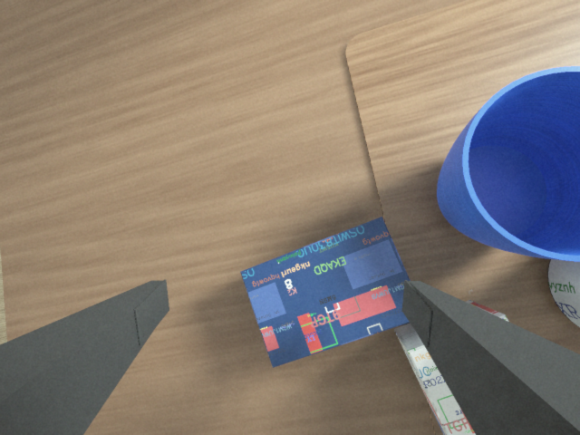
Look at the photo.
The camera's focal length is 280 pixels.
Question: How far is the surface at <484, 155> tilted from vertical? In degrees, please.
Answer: 90 degrees

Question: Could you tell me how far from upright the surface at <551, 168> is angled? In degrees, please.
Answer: 14 degrees

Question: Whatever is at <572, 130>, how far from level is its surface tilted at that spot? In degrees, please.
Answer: 82 degrees

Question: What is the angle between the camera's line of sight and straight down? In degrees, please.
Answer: 12 degrees

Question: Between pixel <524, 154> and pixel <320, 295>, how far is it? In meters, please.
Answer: 0.15 m

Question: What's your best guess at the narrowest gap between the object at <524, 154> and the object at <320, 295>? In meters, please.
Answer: 0.03 m

